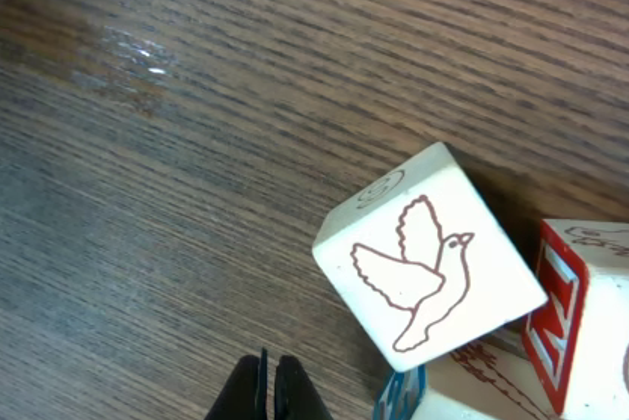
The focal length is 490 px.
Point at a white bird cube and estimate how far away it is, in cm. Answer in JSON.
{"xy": [417, 256], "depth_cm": 8.4}
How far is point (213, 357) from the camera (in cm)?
13.5
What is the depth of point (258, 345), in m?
0.13
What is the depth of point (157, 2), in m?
0.11
